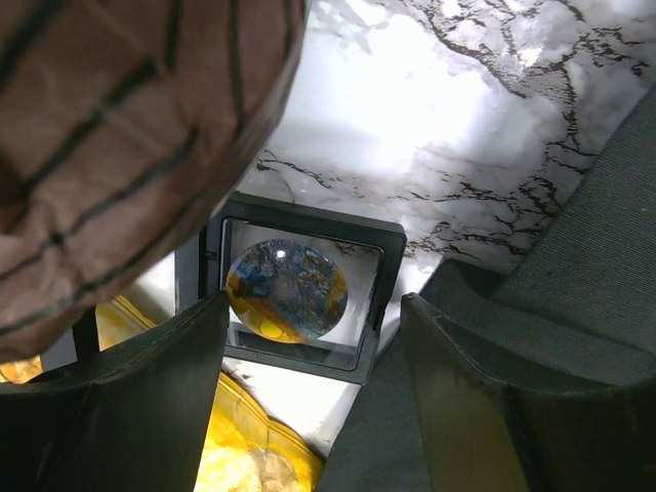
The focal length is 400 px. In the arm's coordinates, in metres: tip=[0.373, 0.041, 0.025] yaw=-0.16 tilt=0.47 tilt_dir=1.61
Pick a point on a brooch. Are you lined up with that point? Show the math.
Brooch: at (288, 290)
Spot straight below the gripper: (313, 301)
Error right in the image: about -0.007 m
Error up in the image: about 0.008 m
Image right, in the arm's axes = (cos(yaw), sin(yaw)) = (cos(-0.16), sin(-0.16)) = (0.987, -0.159)
Image up, in the arm's axes = (-sin(yaw), cos(yaw)) = (0.159, 0.987)
Move = error right * image right + error up * image up = -0.007 * (0.987, -0.159) + 0.008 * (0.159, 0.987) = (-0.006, 0.009) m
Target = tip + move = (0.373, 0.041) + (-0.006, 0.009) = (0.367, 0.050) m
Length of the move = sqrt((-0.006)^2 + 0.009^2) = 0.011 m
Lined up (within 0.02 m)? 0.011 < 0.02, so yes
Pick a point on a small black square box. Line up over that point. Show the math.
Small black square box: at (380, 306)
Spot straight below the gripper: (313, 301)
Error right in the image: about 0.025 m
Error up in the image: about -0.003 m
Image right, in the arm's axes = (cos(yaw), sin(yaw)) = (cos(-0.16), sin(-0.16)) = (0.987, -0.159)
Image up, in the arm's axes = (-sin(yaw), cos(yaw)) = (0.159, 0.987)
Move = error right * image right + error up * image up = 0.025 * (0.987, -0.159) + (-0.003) * (0.159, 0.987) = (0.024, -0.007) m
Target = tip + move = (0.373, 0.041) + (0.024, -0.007) = (0.397, 0.034) m
Length of the move = sqrt(0.024^2 + (-0.007)^2) = 0.025 m
Lined up to begin with (within 0.02 m)? 0.025 >= 0.02, so no
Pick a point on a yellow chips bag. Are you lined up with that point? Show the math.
Yellow chips bag: at (247, 451)
Spot straight below the gripper: (313, 301)
Error right in the image: about -0.028 m
Error up in the image: about -0.069 m
Image right, in the arm's axes = (cos(yaw), sin(yaw)) = (cos(-0.16), sin(-0.16)) = (0.987, -0.159)
Image up, in the arm's axes = (-sin(yaw), cos(yaw)) = (0.159, 0.987)
Move = error right * image right + error up * image up = -0.028 * (0.987, -0.159) + (-0.069) * (0.159, 0.987) = (-0.039, -0.064) m
Target = tip + move = (0.373, 0.041) + (-0.039, -0.064) = (0.334, -0.023) m
Length of the move = sqrt((-0.039)^2 + (-0.064)^2) = 0.075 m
Lined up (within 0.02 m)? 0.075 >= 0.02, so no
